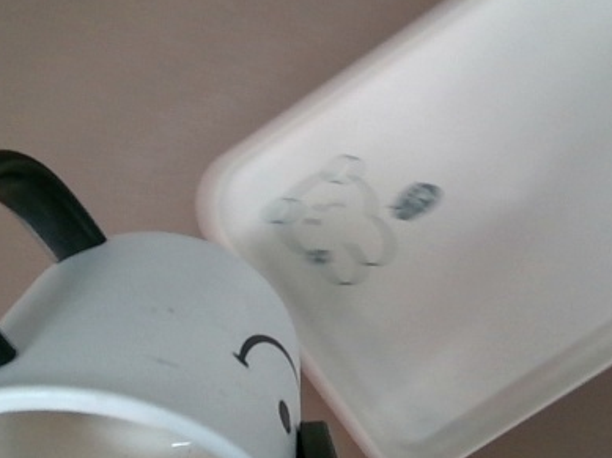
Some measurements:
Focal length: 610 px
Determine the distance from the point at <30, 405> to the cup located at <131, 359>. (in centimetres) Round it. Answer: 2 cm
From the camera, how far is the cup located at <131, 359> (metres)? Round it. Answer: 0.11 m
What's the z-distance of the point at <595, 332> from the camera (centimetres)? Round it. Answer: 35 cm
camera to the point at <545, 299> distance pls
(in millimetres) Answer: 345 mm
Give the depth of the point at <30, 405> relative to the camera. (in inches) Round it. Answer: 4 in
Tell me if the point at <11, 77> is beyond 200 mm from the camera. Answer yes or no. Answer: yes
